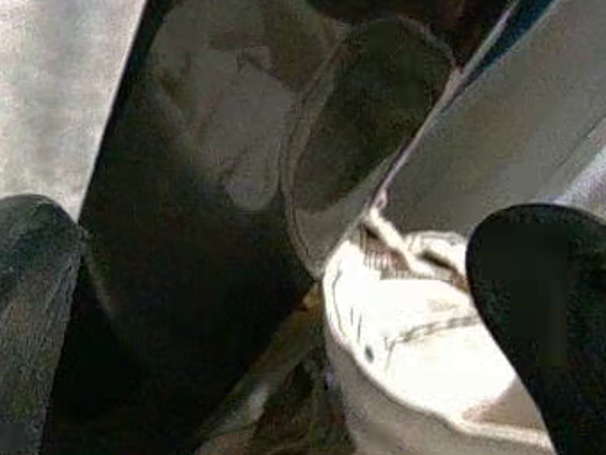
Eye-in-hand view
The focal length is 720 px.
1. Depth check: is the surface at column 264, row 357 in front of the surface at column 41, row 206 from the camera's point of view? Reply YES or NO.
NO
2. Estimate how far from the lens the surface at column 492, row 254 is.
103 mm
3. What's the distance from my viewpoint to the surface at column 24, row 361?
77 mm
